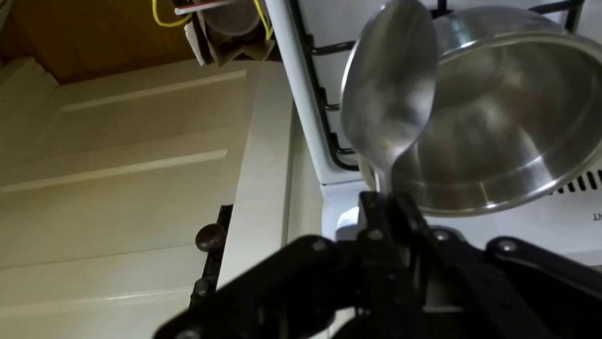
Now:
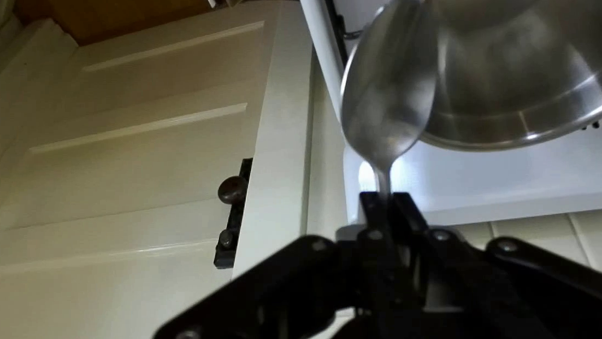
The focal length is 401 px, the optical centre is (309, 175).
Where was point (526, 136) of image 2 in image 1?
[486, 206]
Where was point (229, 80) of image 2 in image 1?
[209, 126]
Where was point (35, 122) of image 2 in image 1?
[7, 160]
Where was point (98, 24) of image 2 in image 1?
[81, 65]
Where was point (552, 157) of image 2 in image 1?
[511, 220]
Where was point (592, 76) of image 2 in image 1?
[539, 157]
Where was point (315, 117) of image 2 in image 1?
[294, 169]
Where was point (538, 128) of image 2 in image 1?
[496, 199]
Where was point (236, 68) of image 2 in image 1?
[217, 114]
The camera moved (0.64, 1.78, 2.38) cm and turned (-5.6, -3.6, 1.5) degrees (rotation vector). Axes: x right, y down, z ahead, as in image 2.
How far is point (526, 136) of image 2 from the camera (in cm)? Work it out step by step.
In image 1: (486, 206)
Lens distortion: small
Without the rotation = (486, 206) rotated by (5.6, 3.6, -1.5) degrees = (517, 162)
Disparity in y = 162 - 136 = 26 px
Pixels from centre = 162 - 175 = -13 px
Depth = (focal length · move down - pixels from centre · move ahead) / disparity = (401 · 1.78 - (-13) · 2.38) / 26 = (713.78 - (-30.94)) / 26 = 744.72 / 26 = 28.6 cm
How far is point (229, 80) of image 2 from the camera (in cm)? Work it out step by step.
In image 1: (209, 126)
Lens distortion: small
Without the rotation = (209, 126) rotated by (5.6, 3.6, -1.5) degrees = (232, 89)
Disparity in y = 89 - 80 = 9 px, too small to triangulate
Depth by eye ≈ 104.4 cm
